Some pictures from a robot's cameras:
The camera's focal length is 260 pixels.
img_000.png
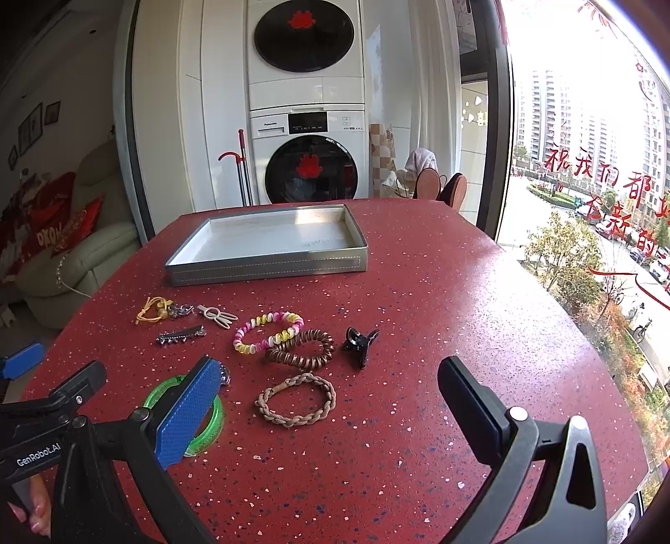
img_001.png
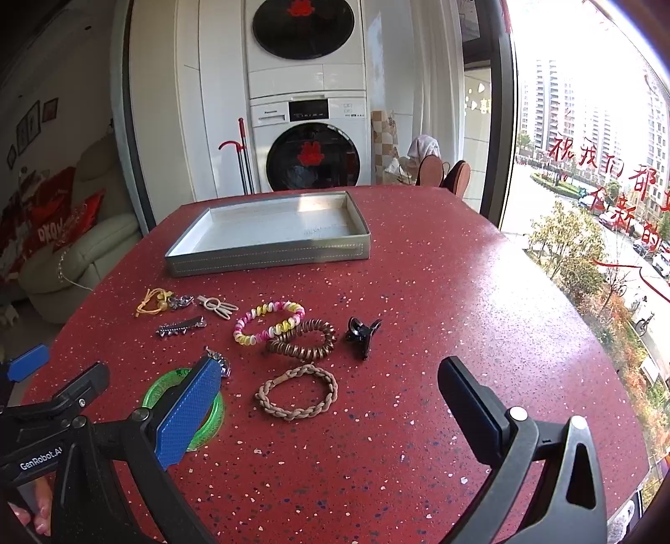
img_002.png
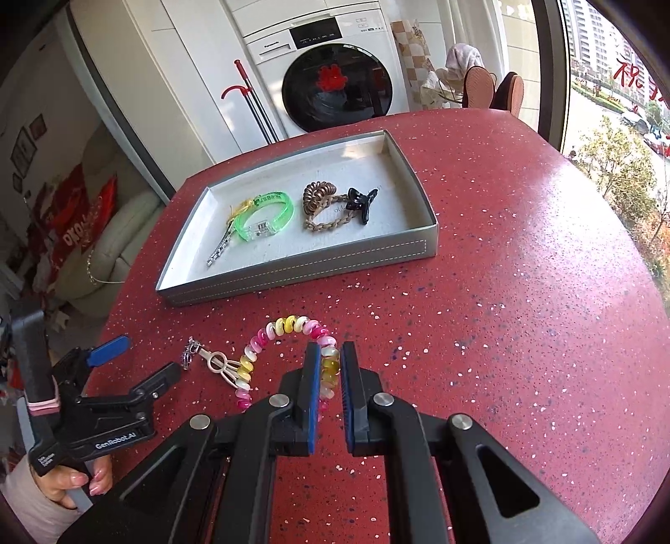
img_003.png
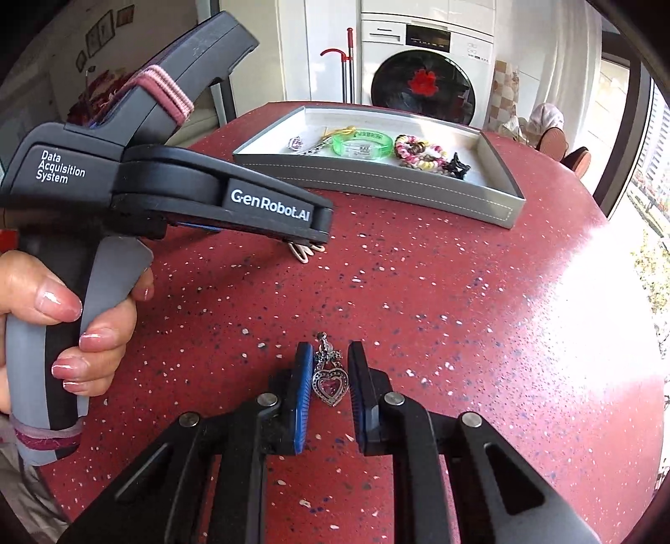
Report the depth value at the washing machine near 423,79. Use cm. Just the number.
80.6
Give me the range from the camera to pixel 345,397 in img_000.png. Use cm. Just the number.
19.1
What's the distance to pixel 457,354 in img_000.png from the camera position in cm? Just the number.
21.8
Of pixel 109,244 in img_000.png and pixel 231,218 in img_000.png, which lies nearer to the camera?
pixel 231,218 in img_000.png
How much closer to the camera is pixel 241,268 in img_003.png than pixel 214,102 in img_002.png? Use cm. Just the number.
73.7
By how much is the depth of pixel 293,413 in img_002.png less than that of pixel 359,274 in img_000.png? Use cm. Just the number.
26.9
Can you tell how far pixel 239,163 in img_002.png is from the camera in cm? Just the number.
46.5
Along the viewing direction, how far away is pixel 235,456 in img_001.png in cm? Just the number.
14.4
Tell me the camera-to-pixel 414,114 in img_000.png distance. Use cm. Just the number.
107.8
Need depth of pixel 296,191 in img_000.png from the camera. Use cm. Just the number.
130.8
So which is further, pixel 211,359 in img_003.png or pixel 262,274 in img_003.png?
pixel 262,274 in img_003.png
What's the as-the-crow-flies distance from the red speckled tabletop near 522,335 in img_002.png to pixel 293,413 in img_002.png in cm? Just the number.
16.9
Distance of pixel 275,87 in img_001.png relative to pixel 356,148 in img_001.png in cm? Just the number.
53.2
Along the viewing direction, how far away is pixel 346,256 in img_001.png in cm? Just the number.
33.5
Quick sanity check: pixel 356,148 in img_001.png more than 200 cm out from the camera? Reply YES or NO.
NO.
